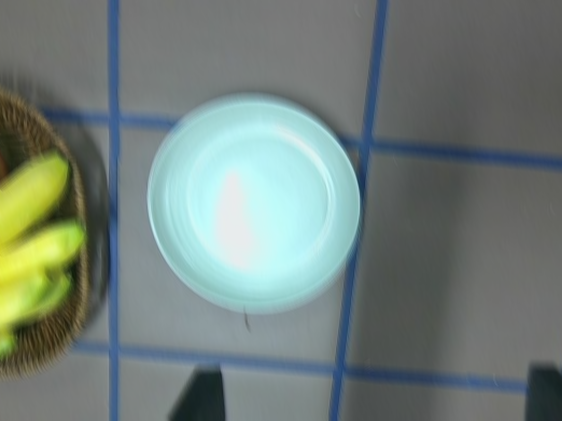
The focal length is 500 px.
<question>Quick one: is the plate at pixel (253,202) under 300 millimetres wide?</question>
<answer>Yes</answer>
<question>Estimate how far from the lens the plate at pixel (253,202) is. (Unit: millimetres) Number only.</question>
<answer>479</answer>
